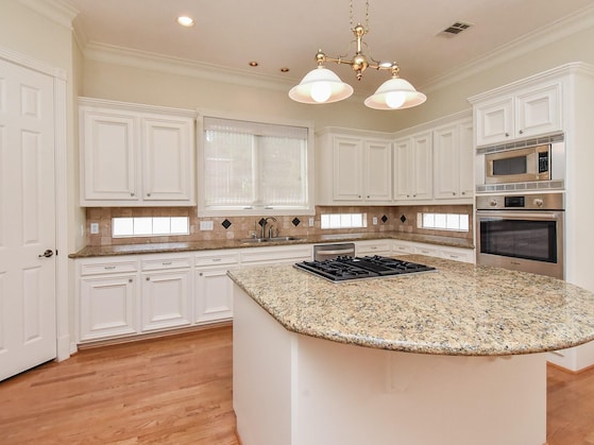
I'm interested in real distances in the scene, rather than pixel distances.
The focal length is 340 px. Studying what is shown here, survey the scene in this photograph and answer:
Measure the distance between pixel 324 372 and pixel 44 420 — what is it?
197 cm

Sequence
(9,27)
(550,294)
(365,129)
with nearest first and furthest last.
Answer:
(550,294) < (9,27) < (365,129)

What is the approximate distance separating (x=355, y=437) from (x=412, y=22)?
10.8 feet

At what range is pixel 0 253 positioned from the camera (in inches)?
99.5

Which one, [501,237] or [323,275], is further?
[501,237]

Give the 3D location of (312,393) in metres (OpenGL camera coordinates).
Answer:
(0.06, -0.62, -1.22)

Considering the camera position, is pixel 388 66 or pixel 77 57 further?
pixel 77 57

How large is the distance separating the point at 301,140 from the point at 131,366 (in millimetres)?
3204

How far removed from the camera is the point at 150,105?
3592 millimetres

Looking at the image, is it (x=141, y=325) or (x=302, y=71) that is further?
(x=302, y=71)

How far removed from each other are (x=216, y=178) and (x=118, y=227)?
1.18 metres

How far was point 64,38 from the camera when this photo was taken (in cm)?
296

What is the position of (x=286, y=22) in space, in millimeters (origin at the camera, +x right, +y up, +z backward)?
(-93, 1826, -3098)

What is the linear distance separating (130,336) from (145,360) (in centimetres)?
47

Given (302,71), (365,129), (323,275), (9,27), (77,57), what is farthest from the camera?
(365,129)

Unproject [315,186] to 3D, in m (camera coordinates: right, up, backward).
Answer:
(0.25, 0.49, -4.61)

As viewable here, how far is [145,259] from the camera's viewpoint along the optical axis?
10.7 ft

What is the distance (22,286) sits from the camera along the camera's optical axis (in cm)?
267

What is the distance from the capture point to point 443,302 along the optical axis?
1266mm

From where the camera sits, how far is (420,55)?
3747 millimetres

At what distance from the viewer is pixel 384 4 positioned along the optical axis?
2.79 m

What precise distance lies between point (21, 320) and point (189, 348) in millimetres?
1288

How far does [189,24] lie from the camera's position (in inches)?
123
